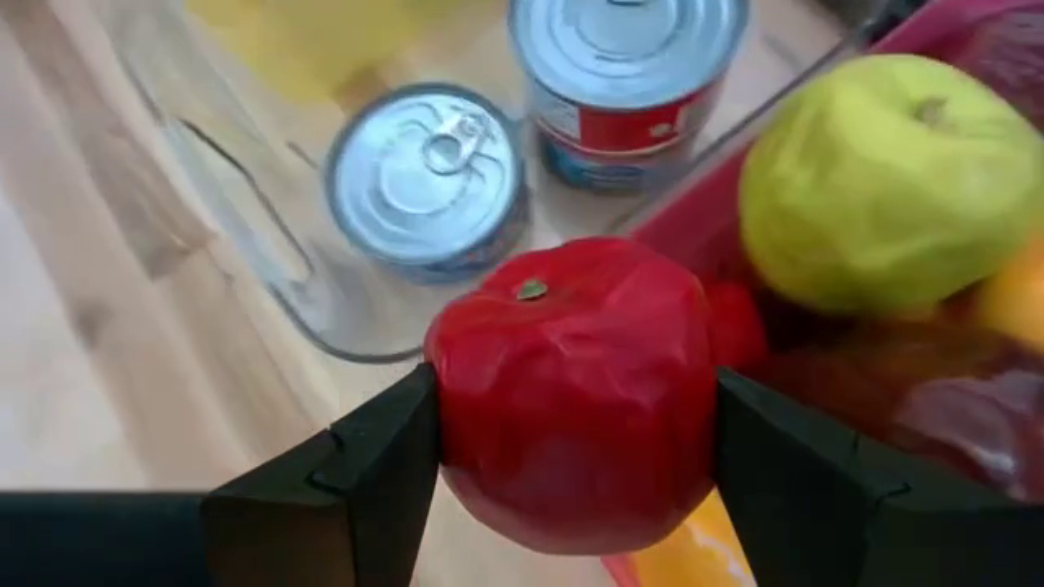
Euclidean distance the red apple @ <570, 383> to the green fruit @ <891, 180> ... 10.6 cm
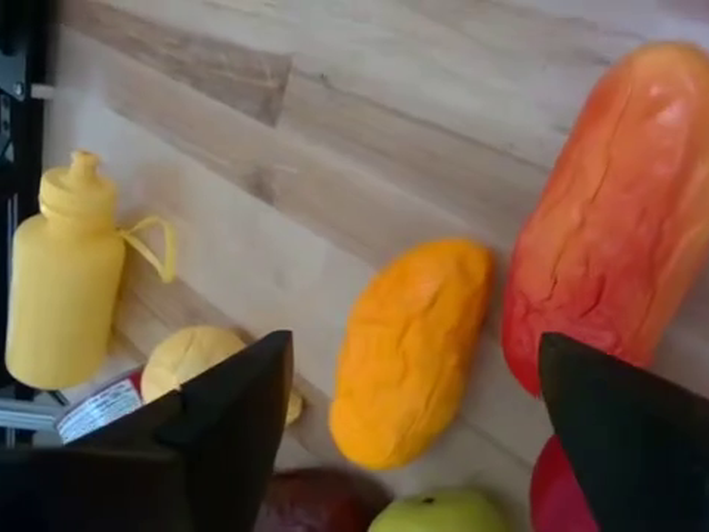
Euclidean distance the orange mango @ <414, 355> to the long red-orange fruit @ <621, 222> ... 9.1 cm
